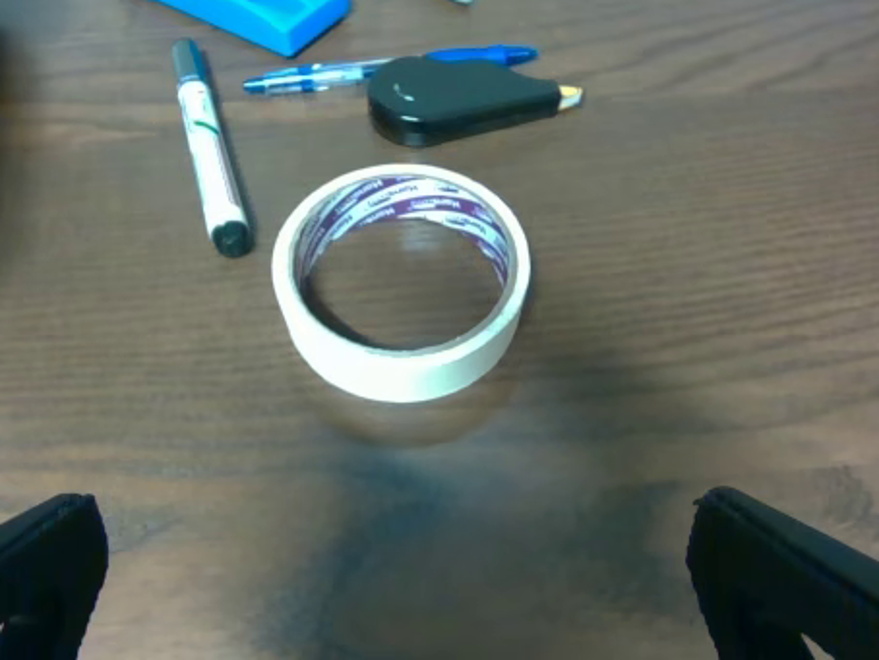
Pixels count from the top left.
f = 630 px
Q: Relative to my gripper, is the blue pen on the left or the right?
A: Left.
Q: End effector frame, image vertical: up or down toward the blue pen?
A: Up.
